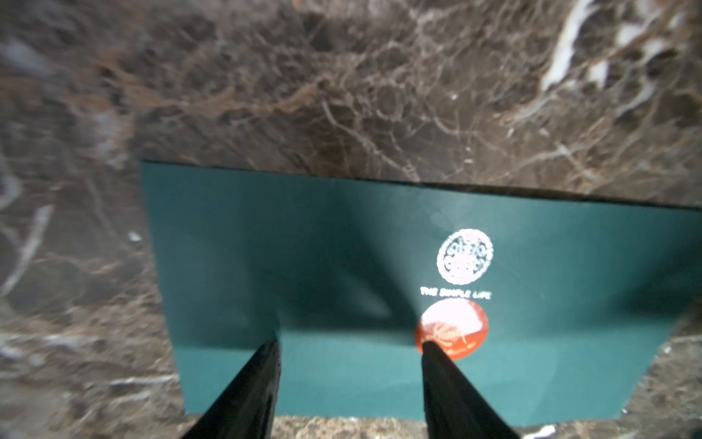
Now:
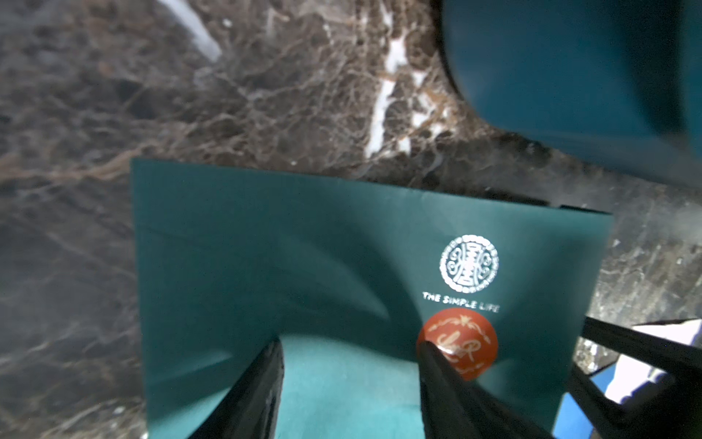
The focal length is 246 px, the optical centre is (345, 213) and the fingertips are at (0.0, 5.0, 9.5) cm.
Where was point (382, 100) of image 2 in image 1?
[579, 10]
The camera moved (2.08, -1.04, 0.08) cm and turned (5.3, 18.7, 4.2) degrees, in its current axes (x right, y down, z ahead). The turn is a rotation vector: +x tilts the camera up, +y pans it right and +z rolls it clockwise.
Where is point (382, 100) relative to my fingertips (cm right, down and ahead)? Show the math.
Match in image 1: (579, 10)
Lens distortion: small
Corrected for the turn = (579, 10) rotated by (-5.3, -18.7, -4.2) degrees = (440, 69)
Shift in x = 440 - 382 = 58 px
Pixels from centre = 440 - 345 = 95 px
Depth = (focal length * move right - pixels from centre * move ahead) / shift = (246 * 2.08 - 95 * 0.08) / 58 = (511.68 - 7.6) / 58 = 504.08 / 58 = 8.7 cm
Right of the camera ~ 1.3 cm
Down from the camera ~ -3.7 cm
From the fingertips = (right, down, depth) - fingertips = (1.3, -3.7, 8.7) - (0.0, 5.0, 9.5) = (1.3, -8.7, -0.8) cm
Between the fingers? no
